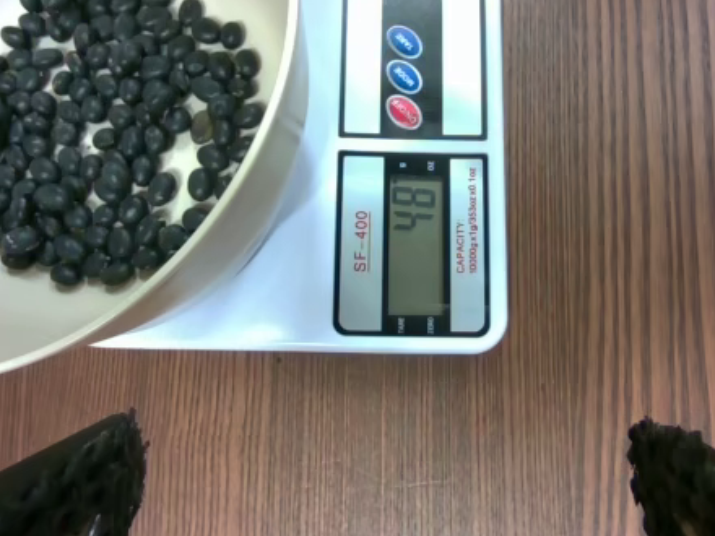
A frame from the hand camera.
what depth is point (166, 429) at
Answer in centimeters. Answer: Point (166, 429) sits about 21.7 centimeters away.
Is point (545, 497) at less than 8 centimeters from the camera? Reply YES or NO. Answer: NO
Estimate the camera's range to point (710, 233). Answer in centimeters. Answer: Around 19.3 centimeters.
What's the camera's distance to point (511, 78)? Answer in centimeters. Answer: About 21.3 centimeters from the camera.
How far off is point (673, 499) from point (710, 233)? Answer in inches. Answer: Roughly 5.8 inches in a straight line.
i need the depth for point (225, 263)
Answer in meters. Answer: The depth is 0.139 meters.
